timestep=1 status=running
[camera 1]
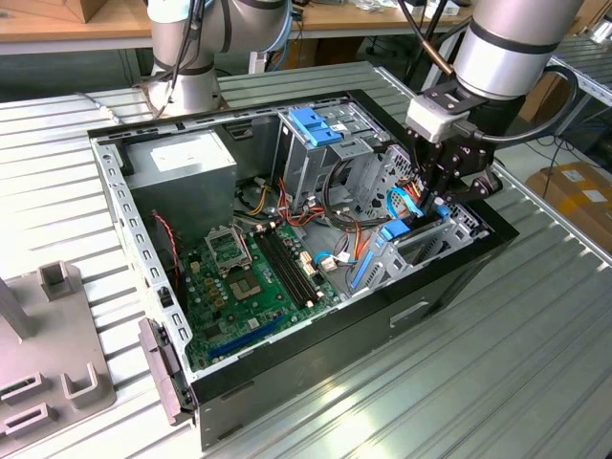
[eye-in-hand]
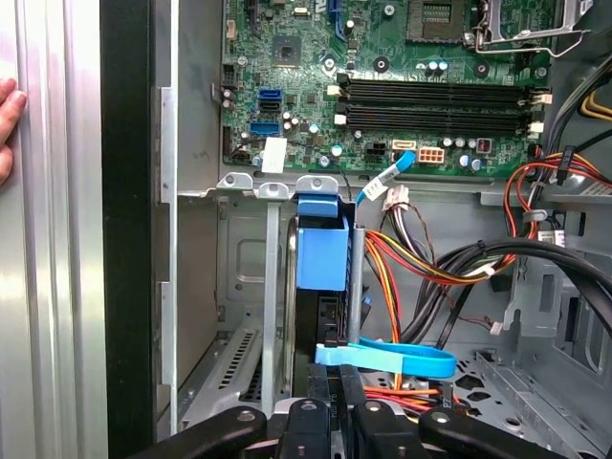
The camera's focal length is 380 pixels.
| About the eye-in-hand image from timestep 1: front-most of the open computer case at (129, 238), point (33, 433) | open computer case at (129, 238) |
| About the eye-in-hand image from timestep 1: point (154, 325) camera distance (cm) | 15.2 |
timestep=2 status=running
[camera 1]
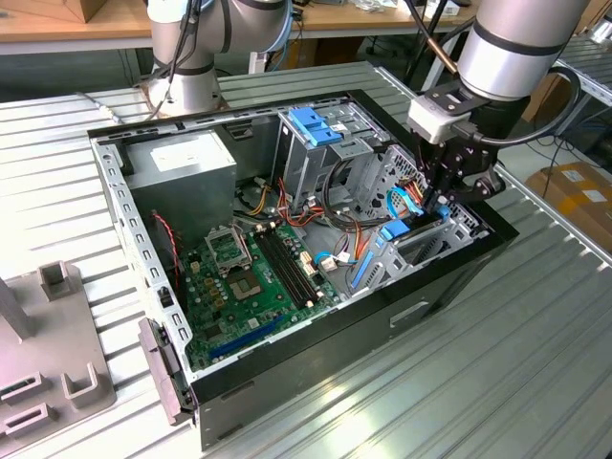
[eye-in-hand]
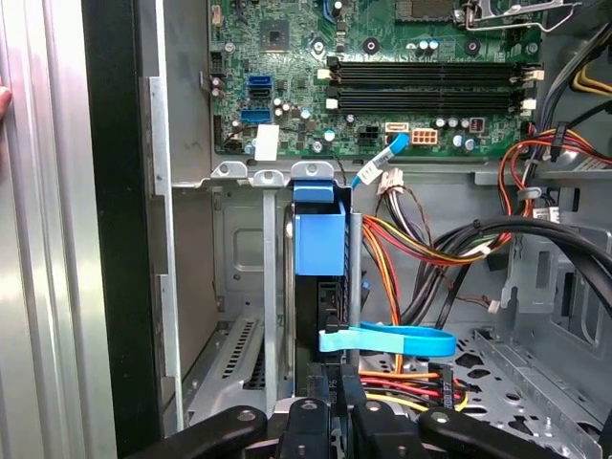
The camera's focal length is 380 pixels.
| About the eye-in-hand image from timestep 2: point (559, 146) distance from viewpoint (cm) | 24.6 |
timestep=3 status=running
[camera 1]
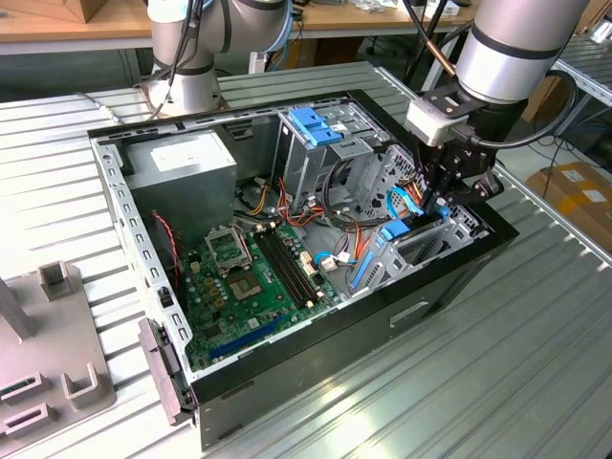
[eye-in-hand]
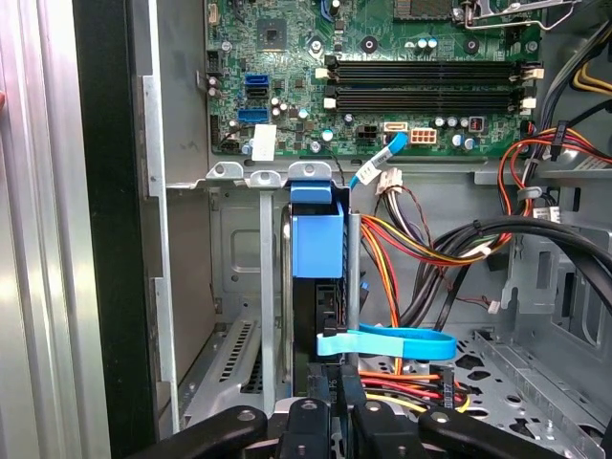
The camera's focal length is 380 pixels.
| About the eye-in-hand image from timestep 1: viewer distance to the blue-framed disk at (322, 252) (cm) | 16.0 |
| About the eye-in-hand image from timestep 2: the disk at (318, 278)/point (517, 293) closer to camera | disk at (318, 278) |
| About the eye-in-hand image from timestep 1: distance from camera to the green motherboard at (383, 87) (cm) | 28.1 |
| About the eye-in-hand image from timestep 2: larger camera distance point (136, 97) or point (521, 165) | point (521, 165) |
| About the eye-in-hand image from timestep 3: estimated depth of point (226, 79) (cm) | 28.1 |
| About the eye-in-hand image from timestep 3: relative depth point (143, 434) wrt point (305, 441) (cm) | 6.1 |
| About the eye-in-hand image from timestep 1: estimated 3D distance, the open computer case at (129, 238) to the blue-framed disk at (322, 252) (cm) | 7.7 |
